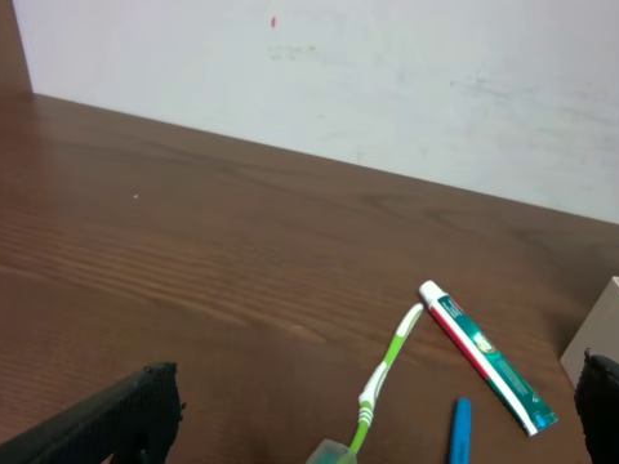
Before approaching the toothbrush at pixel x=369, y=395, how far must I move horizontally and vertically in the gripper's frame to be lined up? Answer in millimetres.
1 mm to the left and 148 mm down
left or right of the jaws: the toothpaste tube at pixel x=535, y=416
right
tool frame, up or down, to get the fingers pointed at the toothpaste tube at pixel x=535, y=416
down
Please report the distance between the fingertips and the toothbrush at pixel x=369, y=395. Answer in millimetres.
~198 mm
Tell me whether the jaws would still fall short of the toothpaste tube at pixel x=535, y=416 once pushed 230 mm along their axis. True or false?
false
